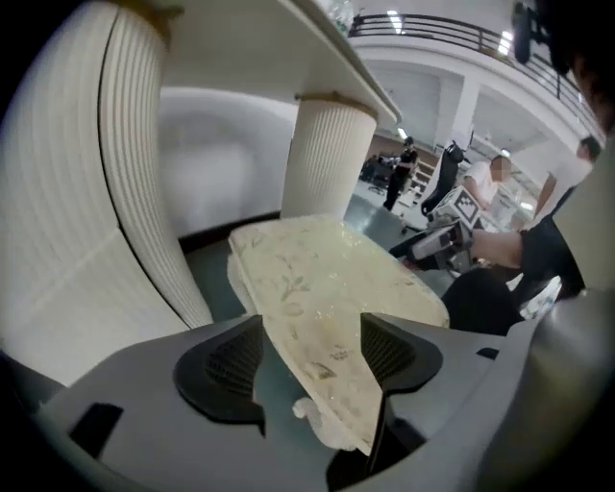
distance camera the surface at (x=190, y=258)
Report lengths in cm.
Roughly 60.5 centimeters.

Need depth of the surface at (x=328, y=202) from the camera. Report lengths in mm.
Roughly 517 millimeters.

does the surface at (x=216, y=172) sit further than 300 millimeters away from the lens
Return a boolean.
True

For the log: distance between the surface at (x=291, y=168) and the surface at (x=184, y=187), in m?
Roughly 0.463 meters.

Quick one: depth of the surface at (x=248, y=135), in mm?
Roughly 565 millimeters.

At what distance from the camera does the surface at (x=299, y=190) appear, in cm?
Roughly 50.4 centimeters.

